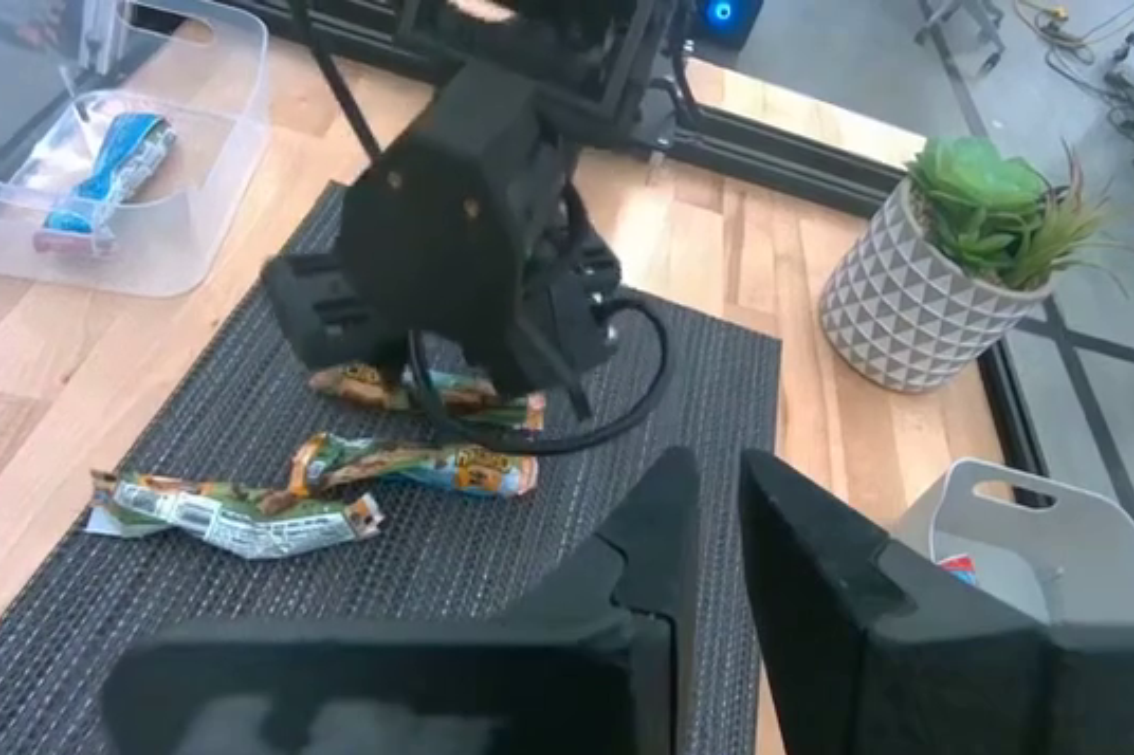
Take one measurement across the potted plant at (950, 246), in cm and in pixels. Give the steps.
Actual size ≈ 12.3 cm
Edges: (899, 186), (1014, 321)
Apparent size = sqrt((1014 - 899)^2 + (321 - 186)^2) = 177 px
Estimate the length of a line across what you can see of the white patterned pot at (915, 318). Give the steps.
Actual size ≈ 12.0 cm
Edges: (850, 252), (982, 350)
Apparent size = sqrt((982 - 850)^2 + (350 - 252)^2) = 164 px
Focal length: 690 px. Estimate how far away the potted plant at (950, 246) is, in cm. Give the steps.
Depth = focal length * actual size / apparent size = 690 * 12.3 / 177 = 47.9 cm
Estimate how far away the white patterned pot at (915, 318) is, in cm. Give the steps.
Depth = focal length * actual size / apparent size = 690 * 12.0 / 164 = 50.5 cm
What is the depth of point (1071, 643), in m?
0.036
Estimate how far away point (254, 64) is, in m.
0.541
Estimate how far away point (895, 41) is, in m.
3.196
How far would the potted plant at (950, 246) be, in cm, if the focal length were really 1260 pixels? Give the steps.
Depth = focal length * actual size / apparent size = 1260 * 12.3 / 177 = 87.6 cm
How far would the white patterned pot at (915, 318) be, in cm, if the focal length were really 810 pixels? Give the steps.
Depth = focal length * actual size / apparent size = 810 * 12.0 / 164 = 59.3 cm
